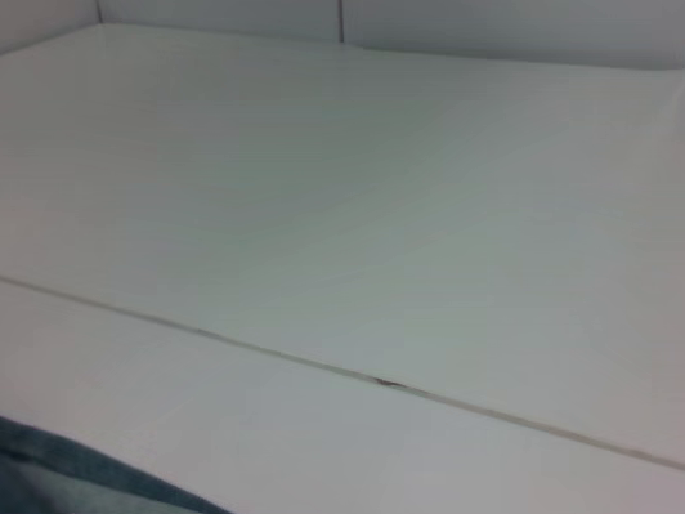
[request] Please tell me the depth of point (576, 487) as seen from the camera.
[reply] The distance from the camera to point (576, 487) is 0.316 m.
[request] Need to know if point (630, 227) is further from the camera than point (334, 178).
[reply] no
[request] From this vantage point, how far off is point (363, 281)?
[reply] As far as I can tell, point (363, 281) is 0.466 m from the camera.
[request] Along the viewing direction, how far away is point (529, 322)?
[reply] Point (529, 322) lies at roughly 0.420 m from the camera.
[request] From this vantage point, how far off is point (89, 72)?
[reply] The distance from the camera to point (89, 72) is 0.908 m.
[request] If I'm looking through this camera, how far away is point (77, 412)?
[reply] The scene depth at point (77, 412) is 0.370 m.
